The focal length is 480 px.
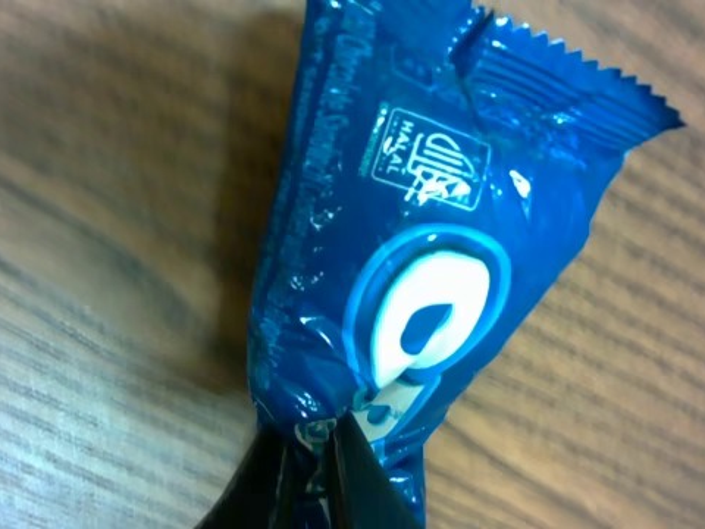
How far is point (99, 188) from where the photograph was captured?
0.090m

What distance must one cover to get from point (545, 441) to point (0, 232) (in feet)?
0.458

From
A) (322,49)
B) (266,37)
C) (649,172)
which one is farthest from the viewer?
(649,172)

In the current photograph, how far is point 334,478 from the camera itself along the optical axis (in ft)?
0.238

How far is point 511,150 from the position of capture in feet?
0.275

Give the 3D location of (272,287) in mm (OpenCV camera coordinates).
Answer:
(-14, 4, 80)

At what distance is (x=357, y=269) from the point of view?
0.079m

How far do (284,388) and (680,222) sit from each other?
11.3 cm

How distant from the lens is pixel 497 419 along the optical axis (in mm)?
127

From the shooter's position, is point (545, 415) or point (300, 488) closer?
point (300, 488)

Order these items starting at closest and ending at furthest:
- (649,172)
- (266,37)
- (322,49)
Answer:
(322,49) < (266,37) < (649,172)

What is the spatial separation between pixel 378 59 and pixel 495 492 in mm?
115

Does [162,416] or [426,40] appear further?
[162,416]

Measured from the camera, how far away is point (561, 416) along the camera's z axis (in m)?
0.132

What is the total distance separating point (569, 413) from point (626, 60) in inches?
3.51

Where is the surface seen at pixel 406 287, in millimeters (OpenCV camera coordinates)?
(9, 4, 82)

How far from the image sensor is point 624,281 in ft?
0.423

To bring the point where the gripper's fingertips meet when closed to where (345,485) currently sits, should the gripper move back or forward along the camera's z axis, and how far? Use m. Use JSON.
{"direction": "back", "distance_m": 0.029}

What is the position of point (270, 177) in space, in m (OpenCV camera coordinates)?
(-0.017, -0.018, 0.099)

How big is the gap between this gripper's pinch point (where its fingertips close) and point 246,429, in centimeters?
2.2

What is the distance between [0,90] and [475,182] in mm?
88

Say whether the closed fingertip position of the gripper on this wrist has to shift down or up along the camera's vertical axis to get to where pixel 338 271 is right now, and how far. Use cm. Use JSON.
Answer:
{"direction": "up", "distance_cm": 3.3}

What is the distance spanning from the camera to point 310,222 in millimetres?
77

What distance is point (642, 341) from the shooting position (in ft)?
0.441

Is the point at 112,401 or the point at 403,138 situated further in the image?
the point at 112,401

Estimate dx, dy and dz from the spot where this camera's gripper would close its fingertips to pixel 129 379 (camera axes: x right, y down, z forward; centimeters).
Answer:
(-4.0, -0.9, 0.5)

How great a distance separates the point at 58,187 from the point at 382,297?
6.6 centimetres
